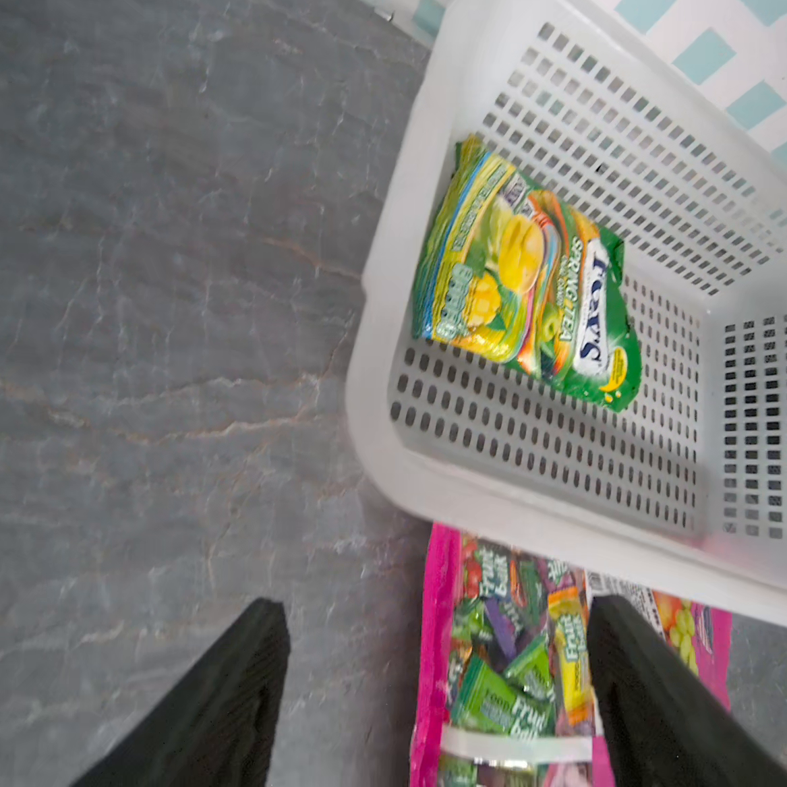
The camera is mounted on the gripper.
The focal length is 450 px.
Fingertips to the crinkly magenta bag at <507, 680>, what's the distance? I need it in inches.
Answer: 6 in
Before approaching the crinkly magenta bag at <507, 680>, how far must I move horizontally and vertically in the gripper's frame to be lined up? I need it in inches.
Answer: right: 1 in; down: 5 in
